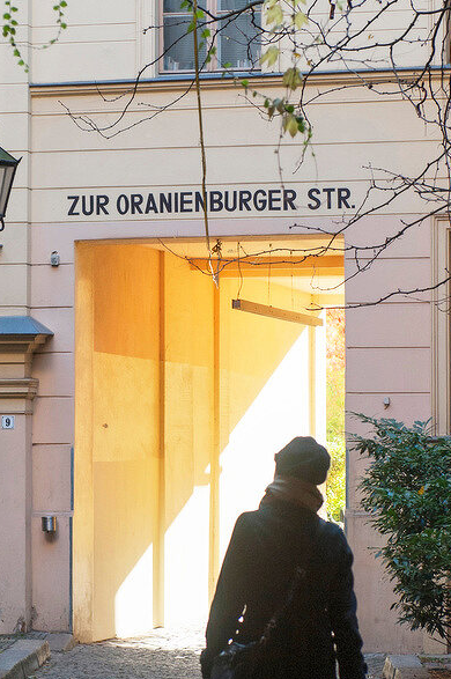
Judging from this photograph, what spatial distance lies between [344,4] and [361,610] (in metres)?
6.40

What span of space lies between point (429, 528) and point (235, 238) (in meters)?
6.03

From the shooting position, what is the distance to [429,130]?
48.7ft

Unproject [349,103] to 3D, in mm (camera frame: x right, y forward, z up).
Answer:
(1340, 14960, 2543)

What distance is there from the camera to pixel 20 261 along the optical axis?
50.3 ft

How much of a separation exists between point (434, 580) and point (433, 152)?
240 inches

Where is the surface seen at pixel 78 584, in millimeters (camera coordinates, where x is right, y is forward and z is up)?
(-1614, 15229, -2684)

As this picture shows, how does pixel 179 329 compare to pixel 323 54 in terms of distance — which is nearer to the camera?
pixel 323 54

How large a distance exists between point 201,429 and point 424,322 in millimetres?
5237

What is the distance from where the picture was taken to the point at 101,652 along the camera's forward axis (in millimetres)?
14632

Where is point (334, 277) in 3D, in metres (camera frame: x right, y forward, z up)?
(1.55, 19.71, 0.89)

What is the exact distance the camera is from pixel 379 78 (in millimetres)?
14865

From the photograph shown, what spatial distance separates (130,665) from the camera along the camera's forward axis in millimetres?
13835

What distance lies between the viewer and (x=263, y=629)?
5309 millimetres

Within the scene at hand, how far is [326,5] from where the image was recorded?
48.8ft

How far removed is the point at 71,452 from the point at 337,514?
495 centimetres

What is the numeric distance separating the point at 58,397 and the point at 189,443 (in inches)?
150

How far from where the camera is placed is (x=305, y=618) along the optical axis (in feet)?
17.5

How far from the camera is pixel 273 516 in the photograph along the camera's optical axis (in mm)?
5419

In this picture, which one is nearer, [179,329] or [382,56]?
[382,56]
